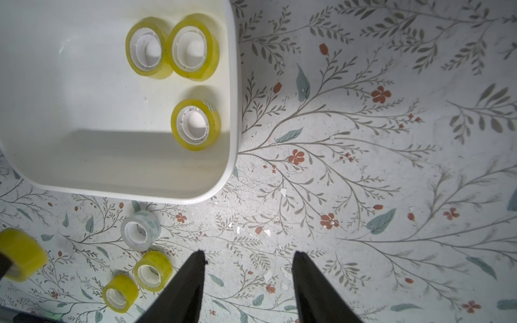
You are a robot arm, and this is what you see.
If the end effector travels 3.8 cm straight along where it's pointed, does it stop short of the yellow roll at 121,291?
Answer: yes
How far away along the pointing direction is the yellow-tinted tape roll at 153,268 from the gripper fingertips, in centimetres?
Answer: 9.8 cm
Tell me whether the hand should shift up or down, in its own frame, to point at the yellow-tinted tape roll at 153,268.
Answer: down
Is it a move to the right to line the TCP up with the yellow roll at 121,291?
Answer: no
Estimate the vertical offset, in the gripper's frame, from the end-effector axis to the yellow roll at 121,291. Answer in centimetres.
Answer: 19.4 cm down
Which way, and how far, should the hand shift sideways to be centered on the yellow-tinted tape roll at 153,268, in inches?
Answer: 5.4 in to the left
